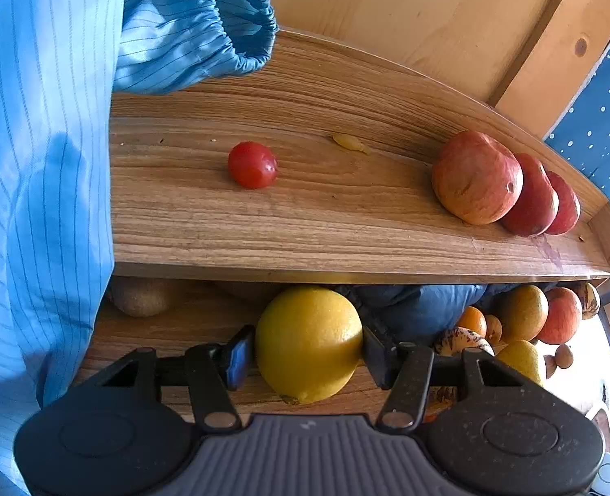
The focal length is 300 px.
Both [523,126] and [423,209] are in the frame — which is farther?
[523,126]

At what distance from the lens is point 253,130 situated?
176mm

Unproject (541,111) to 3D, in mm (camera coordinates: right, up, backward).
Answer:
(225, 133, -200)

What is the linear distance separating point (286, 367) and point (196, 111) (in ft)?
0.495

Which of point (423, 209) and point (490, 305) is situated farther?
point (490, 305)

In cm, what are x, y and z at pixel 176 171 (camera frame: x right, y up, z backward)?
(-6.5, 3.9, -14.0)

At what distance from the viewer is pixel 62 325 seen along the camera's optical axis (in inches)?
3.85

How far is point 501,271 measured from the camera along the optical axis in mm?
181

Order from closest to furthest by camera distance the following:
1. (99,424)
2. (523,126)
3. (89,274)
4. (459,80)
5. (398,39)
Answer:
(99,424) → (89,274) → (398,39) → (459,80) → (523,126)

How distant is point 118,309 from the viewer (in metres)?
0.151

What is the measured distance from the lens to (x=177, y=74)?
0.098 m

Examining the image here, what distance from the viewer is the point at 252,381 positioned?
0.155 meters

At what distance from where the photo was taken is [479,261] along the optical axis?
177mm

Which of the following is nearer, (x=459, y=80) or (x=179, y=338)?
(x=179, y=338)

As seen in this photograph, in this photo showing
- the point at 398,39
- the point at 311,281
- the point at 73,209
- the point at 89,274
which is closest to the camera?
the point at 73,209

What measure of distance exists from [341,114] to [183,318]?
160 millimetres

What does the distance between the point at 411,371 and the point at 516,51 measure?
25.0 cm

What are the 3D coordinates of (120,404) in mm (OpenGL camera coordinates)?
(-47, -39, -59)

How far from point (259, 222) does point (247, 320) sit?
0.068 metres

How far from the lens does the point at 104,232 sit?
9.5 centimetres

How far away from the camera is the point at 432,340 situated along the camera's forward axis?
6.97 inches

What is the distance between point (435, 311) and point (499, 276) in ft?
0.194

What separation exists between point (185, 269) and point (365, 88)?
0.149 metres
